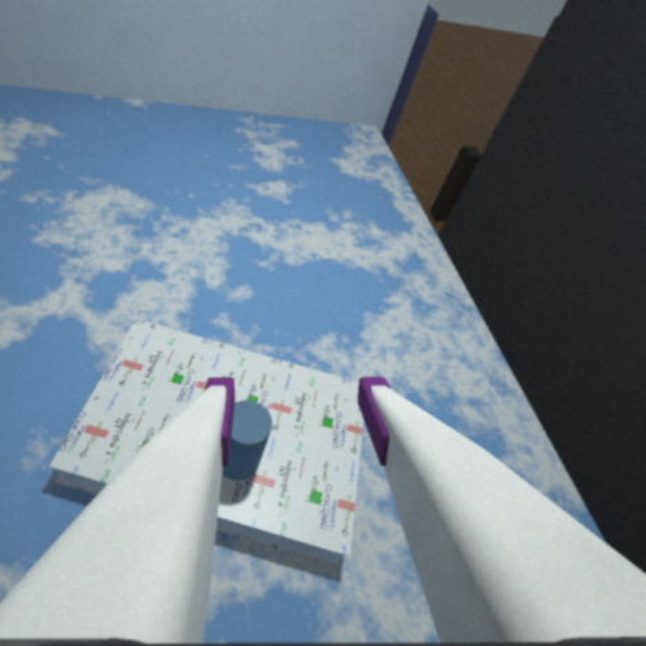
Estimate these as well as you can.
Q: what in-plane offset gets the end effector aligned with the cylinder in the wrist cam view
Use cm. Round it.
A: left 2, down 9
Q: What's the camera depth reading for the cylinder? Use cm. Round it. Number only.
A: 27
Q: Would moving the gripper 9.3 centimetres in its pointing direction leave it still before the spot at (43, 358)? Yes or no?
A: yes
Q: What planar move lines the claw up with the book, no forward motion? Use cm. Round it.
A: right 1, down 14
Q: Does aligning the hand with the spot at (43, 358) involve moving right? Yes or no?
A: no
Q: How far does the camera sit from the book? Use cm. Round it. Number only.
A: 32
